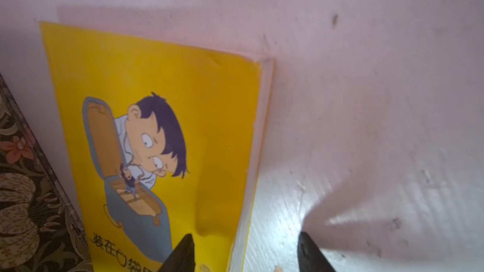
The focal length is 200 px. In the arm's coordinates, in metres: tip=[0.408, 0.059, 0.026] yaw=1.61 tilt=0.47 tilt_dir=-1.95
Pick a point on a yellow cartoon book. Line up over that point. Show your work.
Yellow cartoon book: at (156, 76)
Where the gripper would land: (261, 224)
Error right in the image ≈ -0.049 m
Error up in the image ≈ 0.072 m
Image right, in the arm's axes = (cos(yaw), sin(yaw)) = (cos(1.61), sin(1.61)) = (-0.039, 0.999)
Image up, in the arm's axes = (-sin(yaw), cos(yaw)) = (-0.999, -0.039)
Move = error right * image right + error up * image up = -0.049 * (-0.039, 0.999) + 0.072 * (-0.999, -0.039) = (-0.070, -0.052) m
Target = tip + move = (0.408, 0.059) + (-0.070, -0.052) = (0.338, 0.007) m
Length of the move = sqrt((-0.070)^2 + (-0.052)^2) = 0.087 m
Lined up already (within 0.02 m)? 0.087 >= 0.02, so no
